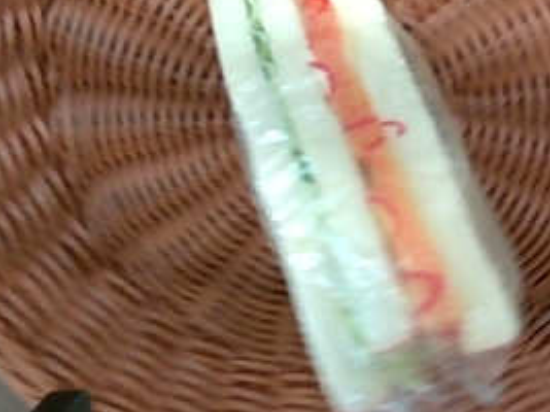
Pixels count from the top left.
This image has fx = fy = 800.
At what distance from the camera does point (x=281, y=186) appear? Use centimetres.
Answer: About 21.3cm
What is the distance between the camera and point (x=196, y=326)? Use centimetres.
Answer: About 32.4cm
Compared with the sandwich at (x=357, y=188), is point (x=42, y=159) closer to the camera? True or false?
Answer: False
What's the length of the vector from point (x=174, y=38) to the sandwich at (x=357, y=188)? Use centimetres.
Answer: About 11.2cm
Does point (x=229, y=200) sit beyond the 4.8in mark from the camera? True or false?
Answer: True
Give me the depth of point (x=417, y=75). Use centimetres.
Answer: About 22.6cm
